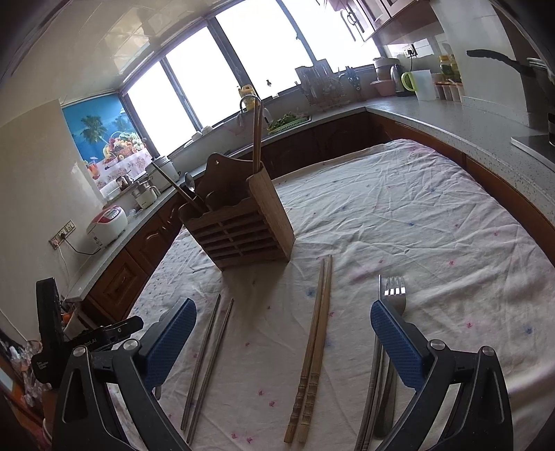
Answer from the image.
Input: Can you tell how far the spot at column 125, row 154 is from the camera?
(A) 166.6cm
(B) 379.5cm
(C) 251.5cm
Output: A
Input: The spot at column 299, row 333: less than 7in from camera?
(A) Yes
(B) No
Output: B
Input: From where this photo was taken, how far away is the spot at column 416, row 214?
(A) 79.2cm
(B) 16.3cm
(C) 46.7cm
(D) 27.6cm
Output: D
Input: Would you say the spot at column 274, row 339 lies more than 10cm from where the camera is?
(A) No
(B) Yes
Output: B
